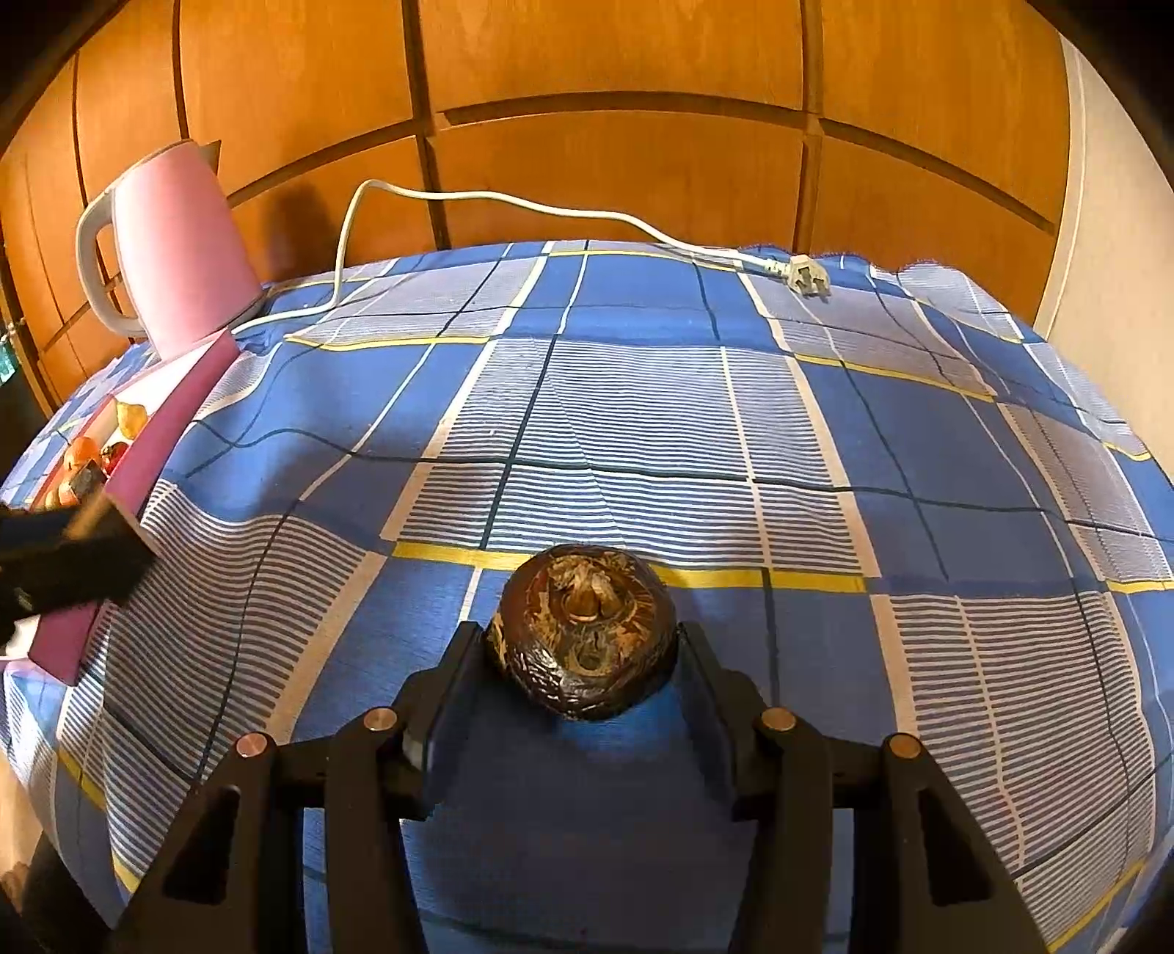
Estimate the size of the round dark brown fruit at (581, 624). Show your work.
Actual size ≈ 4.5 cm
Edges: (522, 565), (650, 693)
Size in pixels = √((650 − 522)² + (693 − 565)²) = 181 px
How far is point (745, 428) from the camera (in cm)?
18.7
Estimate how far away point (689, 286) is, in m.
0.30
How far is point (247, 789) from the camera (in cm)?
5.0
